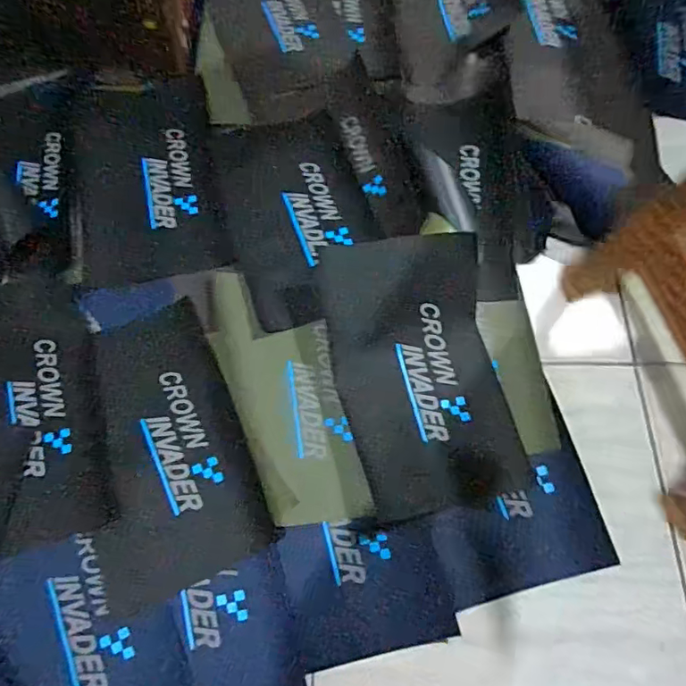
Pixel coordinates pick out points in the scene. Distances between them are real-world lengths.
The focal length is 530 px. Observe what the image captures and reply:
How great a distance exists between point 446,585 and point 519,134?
1.964 feet

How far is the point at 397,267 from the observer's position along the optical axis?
67.1 centimetres

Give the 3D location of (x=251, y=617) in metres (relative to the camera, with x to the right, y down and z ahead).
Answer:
(-0.099, 0.295, 0.551)

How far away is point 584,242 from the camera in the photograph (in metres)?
0.718

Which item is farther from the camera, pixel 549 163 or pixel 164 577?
pixel 549 163

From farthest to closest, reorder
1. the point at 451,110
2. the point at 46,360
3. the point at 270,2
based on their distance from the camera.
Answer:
the point at 270,2 > the point at 451,110 > the point at 46,360

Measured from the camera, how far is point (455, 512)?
0.603m

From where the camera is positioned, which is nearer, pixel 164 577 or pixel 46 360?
pixel 164 577

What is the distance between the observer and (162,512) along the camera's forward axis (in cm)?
59.3

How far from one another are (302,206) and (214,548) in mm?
468

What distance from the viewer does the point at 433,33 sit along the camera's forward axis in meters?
0.870

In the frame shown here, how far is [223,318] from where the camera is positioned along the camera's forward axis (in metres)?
0.656

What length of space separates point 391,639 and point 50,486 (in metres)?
0.423

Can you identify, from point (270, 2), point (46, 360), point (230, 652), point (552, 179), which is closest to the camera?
point (230, 652)

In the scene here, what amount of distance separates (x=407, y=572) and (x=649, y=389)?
37.3cm

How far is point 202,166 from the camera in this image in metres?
0.784

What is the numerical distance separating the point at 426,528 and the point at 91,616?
1.244 ft

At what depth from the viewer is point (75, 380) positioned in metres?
0.643

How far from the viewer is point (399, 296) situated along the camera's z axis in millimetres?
667

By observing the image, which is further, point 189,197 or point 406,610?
point 189,197

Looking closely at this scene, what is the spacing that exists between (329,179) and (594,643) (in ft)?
2.169

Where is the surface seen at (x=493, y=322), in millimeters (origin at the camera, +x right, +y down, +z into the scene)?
(187, -25, 671)

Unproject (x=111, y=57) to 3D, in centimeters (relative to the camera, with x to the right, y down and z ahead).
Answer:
(-33.5, -41.1, 75.0)
